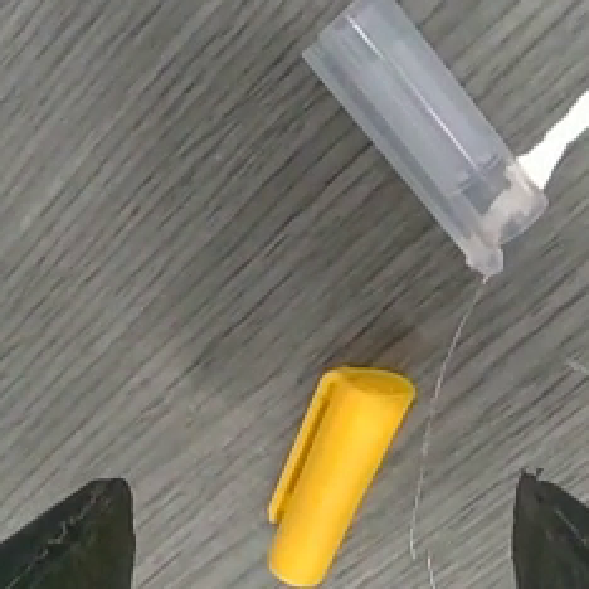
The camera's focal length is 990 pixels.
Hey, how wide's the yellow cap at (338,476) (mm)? Close to 15 mm.
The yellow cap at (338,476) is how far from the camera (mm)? 161 mm from the camera.
